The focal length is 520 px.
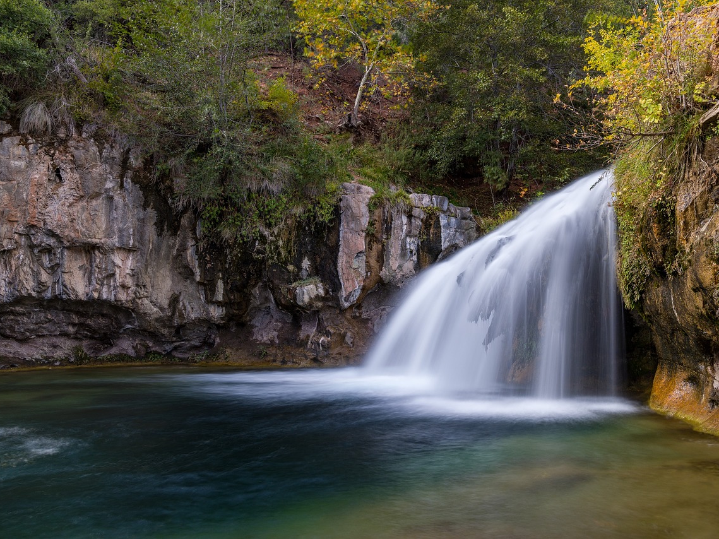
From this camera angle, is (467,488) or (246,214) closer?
(467,488)

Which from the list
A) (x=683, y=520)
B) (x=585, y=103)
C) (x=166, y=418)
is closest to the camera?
(x=683, y=520)

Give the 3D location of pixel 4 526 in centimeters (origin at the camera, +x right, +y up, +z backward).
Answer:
(-251, -182, -365)

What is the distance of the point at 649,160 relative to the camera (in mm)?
7128

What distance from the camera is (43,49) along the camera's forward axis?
11.8m

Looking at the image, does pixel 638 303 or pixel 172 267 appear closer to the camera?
pixel 638 303

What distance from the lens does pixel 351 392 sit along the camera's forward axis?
8.51 m

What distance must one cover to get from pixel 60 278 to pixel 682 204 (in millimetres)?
12010

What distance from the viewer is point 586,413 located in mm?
6754

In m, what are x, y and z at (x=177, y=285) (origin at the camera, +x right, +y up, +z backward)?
(-4.43, -0.39, -12.55)

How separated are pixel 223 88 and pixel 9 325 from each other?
7.37m

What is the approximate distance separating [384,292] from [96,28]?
1209 centimetres

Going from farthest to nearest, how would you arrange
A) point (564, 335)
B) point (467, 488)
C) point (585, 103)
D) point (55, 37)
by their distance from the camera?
point (585, 103)
point (55, 37)
point (564, 335)
point (467, 488)

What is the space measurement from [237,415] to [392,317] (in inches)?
217

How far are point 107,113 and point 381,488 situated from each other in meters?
11.6

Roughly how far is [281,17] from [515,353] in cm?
1179

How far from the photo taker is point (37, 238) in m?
11.5

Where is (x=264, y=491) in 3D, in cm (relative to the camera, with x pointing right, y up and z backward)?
(-78, -184, -428)

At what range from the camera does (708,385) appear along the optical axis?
6279 millimetres

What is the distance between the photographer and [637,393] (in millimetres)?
7700

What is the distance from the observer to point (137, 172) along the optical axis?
40.6ft

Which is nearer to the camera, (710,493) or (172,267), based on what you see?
(710,493)

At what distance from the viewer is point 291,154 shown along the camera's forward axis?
12.9 m
